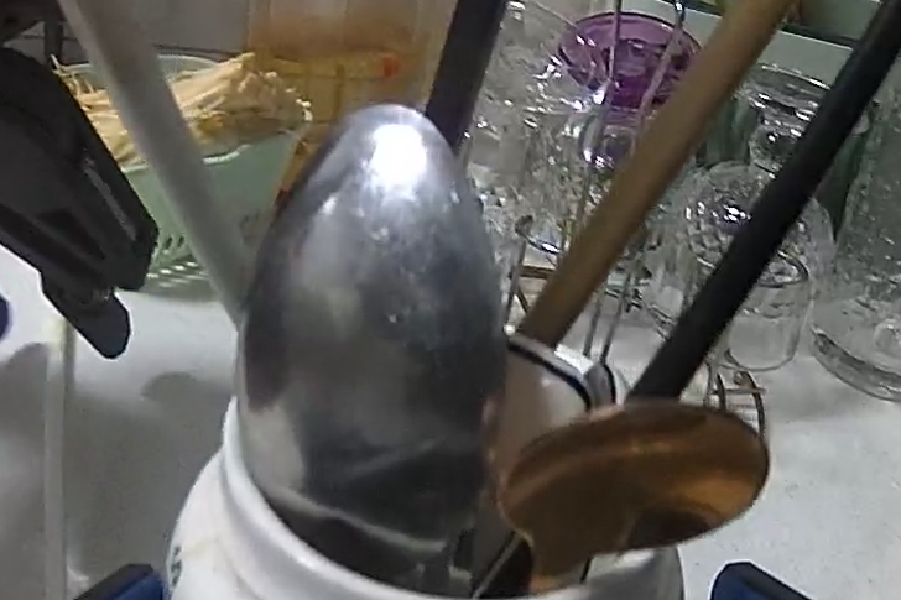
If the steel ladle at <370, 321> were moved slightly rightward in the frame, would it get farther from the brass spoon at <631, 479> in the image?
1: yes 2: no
2

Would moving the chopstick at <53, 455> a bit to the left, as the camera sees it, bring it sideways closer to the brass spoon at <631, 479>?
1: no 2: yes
1

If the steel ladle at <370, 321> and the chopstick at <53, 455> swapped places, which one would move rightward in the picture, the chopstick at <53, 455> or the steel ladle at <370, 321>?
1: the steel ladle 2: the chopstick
2

